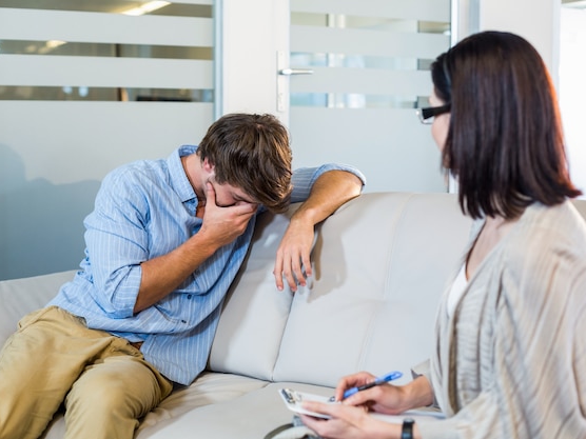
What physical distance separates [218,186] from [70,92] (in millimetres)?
1454

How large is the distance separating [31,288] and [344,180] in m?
0.93

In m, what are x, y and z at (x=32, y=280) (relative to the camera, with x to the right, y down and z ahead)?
(-0.75, 0.18, 2.43)

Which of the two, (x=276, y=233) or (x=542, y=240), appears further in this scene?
(x=276, y=233)

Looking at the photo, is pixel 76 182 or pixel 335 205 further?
pixel 76 182

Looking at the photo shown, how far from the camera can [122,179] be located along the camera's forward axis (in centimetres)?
209

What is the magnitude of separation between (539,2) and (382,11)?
0.89 metres

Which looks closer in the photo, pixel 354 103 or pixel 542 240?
pixel 542 240

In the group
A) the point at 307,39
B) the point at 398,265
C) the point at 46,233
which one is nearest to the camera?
the point at 398,265

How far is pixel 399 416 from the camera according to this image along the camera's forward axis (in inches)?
56.6

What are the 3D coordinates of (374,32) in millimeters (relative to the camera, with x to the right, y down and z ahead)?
(395, -908, 4059)

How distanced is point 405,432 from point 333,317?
0.81 m

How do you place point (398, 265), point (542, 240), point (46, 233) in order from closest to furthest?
point (542, 240) < point (398, 265) < point (46, 233)

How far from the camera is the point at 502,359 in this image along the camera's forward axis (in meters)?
1.24

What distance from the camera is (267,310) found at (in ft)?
7.33

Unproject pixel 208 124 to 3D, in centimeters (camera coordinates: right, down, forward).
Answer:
(-37, -41, 365)

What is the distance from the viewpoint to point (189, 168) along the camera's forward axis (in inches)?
86.0

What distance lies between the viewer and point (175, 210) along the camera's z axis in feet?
6.98

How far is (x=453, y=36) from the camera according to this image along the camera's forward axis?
4286 mm

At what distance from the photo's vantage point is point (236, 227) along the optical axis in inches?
81.3

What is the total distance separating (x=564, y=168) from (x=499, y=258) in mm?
169

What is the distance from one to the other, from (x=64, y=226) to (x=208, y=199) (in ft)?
4.43

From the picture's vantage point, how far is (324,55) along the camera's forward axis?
3.90 meters
